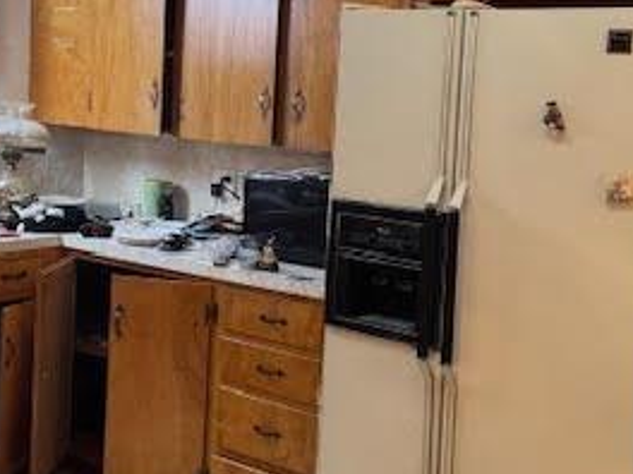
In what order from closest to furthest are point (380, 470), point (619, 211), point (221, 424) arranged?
point (619, 211)
point (380, 470)
point (221, 424)

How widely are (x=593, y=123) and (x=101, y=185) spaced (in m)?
2.68

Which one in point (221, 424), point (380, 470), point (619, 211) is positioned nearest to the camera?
point (619, 211)

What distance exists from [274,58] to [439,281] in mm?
1296

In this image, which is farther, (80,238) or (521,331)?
(80,238)

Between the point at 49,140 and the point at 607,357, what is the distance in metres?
2.71

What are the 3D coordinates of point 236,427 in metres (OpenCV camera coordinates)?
(-0.25, 0.59, 3.47)

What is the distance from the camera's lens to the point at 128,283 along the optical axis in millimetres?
3582

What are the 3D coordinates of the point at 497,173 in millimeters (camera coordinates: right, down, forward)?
(440, -157, 2694)

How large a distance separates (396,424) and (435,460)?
0.45 ft

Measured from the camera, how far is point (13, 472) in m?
3.82

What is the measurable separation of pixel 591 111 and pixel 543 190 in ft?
0.72

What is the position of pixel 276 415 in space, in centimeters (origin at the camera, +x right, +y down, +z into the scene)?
(-12, 54, 337)

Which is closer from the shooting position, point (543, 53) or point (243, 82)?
point (543, 53)

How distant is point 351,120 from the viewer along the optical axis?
2911 millimetres

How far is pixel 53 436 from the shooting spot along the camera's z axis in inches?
151

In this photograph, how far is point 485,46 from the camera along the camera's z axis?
105 inches

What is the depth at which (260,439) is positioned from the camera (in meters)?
3.42

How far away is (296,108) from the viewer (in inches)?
146

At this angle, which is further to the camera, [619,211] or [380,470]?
[380,470]

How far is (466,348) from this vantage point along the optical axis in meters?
2.78

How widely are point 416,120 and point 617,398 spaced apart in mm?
825

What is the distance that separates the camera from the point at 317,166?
4.06m
